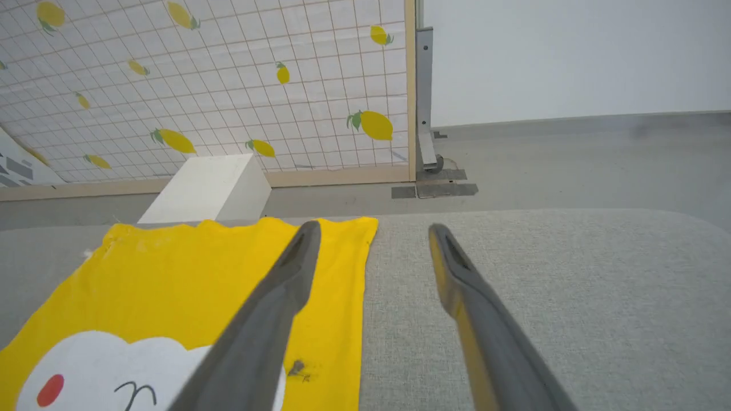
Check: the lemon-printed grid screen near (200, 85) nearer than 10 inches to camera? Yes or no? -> No
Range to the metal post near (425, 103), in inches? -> The camera is separated from the metal post near (425, 103) by 33.4 inches.
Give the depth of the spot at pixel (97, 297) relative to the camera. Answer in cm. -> In this image, the depth of the spot at pixel (97, 297) is roughly 27.1 centimetres.
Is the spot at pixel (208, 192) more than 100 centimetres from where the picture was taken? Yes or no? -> No
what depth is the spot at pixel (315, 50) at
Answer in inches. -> The spot at pixel (315, 50) is at a depth of 24.2 inches.
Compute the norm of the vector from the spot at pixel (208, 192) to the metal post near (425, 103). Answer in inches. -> Taking depth into account, the spot at pixel (208, 192) and the metal post near (425, 103) are 26.1 inches apart.
